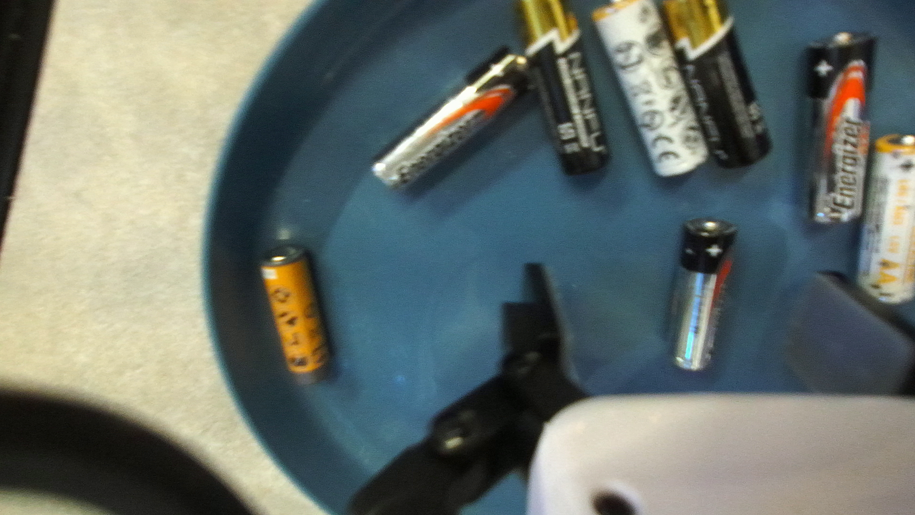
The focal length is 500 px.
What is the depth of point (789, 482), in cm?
6.4
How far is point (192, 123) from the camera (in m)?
0.156
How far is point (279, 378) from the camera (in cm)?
18.3
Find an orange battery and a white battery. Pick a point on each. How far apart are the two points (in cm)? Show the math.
Orange battery: at (294, 312), depth ≈ 16.5 cm
White battery: at (653, 91), depth ≈ 12.9 cm
Gap across the image ≈ 12.0 cm
Depth gap = 16.5 − 12.9 = 3.6 cm
Distance = √(gap across the image² + depth gap²) = √(12.0² + 3.6²) = 12.5 cm
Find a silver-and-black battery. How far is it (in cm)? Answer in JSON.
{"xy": [702, 295], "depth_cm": 15.7}
